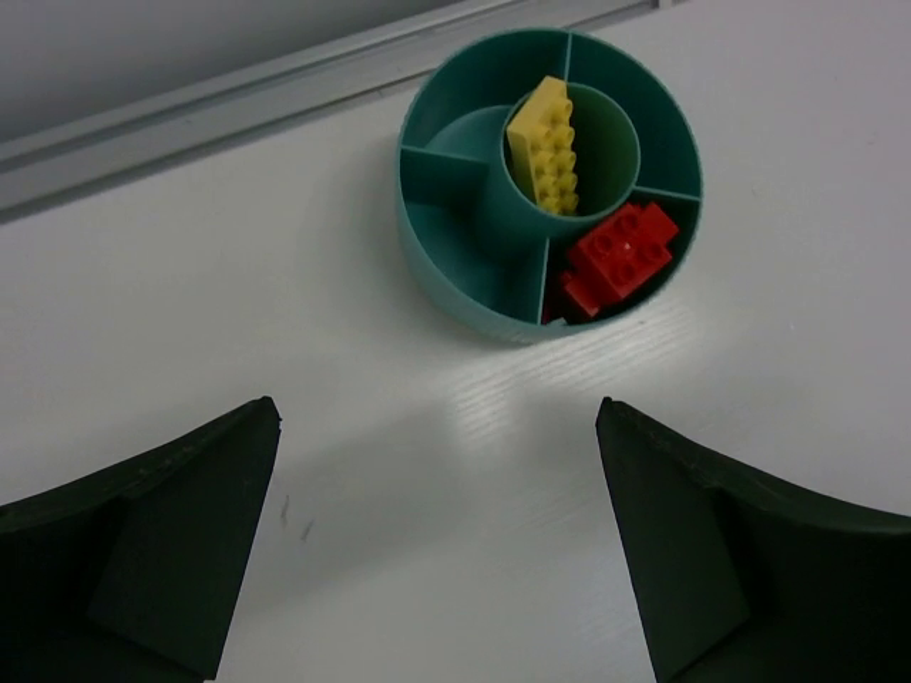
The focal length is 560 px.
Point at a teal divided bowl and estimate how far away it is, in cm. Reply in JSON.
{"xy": [481, 248], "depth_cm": 31.9}
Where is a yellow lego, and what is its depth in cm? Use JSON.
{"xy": [538, 131], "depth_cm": 22.7}
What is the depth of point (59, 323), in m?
0.314
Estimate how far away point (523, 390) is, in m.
0.341
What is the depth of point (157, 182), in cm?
33.0
